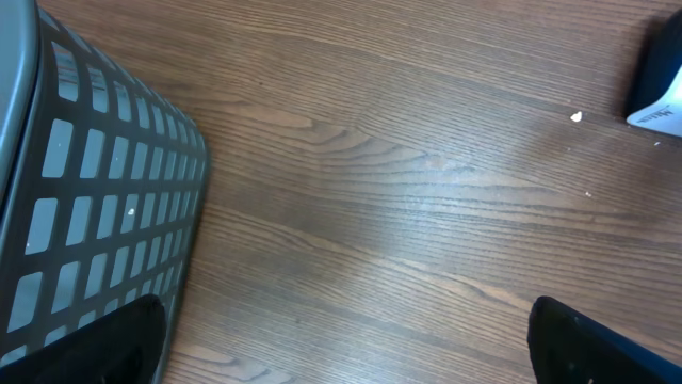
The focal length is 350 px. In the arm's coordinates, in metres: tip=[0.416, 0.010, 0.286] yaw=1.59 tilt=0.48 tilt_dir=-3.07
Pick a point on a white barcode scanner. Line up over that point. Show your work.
White barcode scanner: at (654, 102)
Where the gripper would land: (347, 228)
Gap right in the picture ≈ 0.291 m
Gap up in the picture ≈ 0.128 m
Picture right, in the arm's axes = (cos(yaw), sin(yaw)) = (cos(1.59), sin(1.59)) = (-0.019, 1.000)
Picture up, in the arm's axes = (-sin(yaw), cos(yaw)) = (-1.000, -0.019)
Move = gap right * picture right + gap up * picture up = 0.291 * (-0.019, 1.000) + 0.128 * (-1.000, -0.019) = (-0.134, 0.289) m
New position = tip + move = (0.416, 0.010) + (-0.134, 0.289) = (0.282, 0.299) m
Length of the move = sqrt((-0.134)^2 + 0.289^2) = 0.319 m
Lined up to begin with (within 0.02 m)? 0.319 >= 0.02, so no
